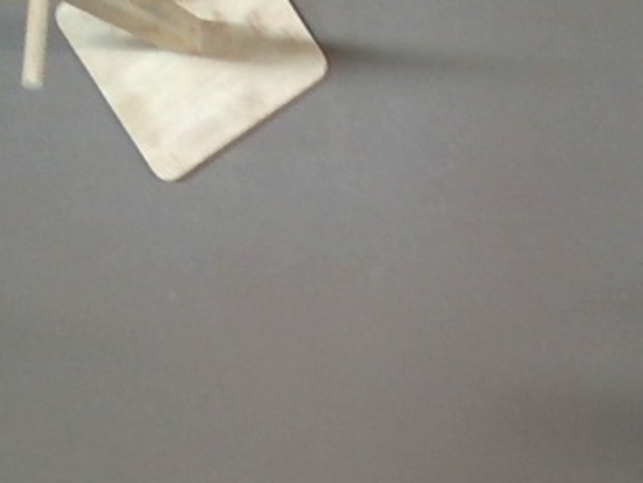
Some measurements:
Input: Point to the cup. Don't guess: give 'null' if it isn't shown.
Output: null
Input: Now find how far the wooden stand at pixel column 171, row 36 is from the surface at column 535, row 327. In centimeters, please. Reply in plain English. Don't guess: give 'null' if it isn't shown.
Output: Straight-line distance, the surface at column 535, row 327 to the wooden stand at pixel column 171, row 36: 33.9 centimeters.
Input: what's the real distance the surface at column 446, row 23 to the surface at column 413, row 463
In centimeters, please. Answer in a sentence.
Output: The estimated distance from the surface at column 413, row 463 to the surface at column 446, row 23 is 33.9 centimeters.
